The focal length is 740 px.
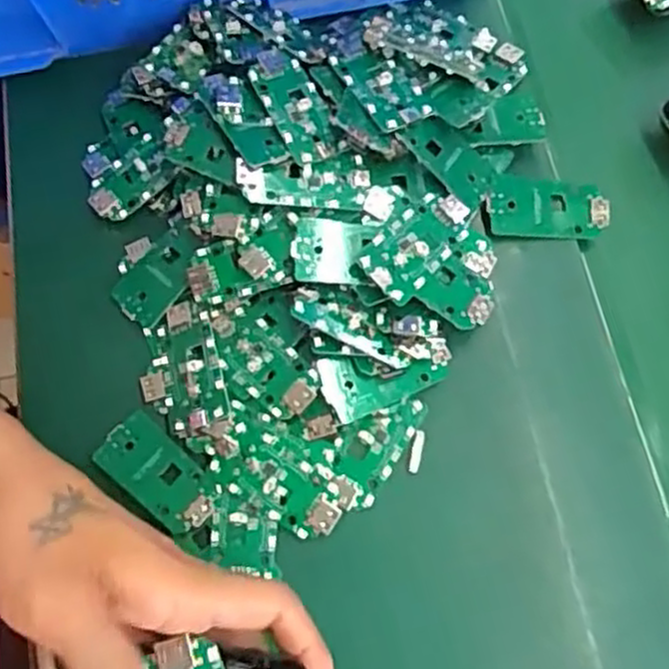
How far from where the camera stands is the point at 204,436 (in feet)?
1.169

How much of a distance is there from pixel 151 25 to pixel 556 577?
0.357m

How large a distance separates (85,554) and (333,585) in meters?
0.135

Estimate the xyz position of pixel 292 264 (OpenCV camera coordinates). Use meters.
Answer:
(-0.021, -0.034, 0.358)

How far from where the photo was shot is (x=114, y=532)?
261mm

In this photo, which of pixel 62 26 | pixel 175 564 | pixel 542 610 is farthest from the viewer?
pixel 62 26

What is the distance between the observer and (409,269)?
1.155 ft

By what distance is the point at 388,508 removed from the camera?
356 millimetres

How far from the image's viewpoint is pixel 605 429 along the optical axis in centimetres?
37.2

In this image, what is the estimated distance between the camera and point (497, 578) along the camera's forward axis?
349 millimetres

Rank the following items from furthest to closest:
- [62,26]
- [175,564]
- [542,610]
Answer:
1. [62,26]
2. [542,610]
3. [175,564]

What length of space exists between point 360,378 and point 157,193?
0.150m

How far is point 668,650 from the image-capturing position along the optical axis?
0.344 metres

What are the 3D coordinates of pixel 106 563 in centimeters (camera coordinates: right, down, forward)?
(-7.8, 7.8, 25.3)

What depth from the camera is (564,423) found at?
1.225ft

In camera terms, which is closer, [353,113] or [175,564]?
[175,564]

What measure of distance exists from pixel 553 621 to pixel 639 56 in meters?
0.331

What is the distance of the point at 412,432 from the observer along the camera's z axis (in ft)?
1.193

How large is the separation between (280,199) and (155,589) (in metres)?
0.183

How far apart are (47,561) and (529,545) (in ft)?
0.698

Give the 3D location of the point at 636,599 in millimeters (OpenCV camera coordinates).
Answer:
(133, 116, 346)

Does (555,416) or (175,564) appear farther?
(555,416)

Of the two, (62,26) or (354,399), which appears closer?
(354,399)
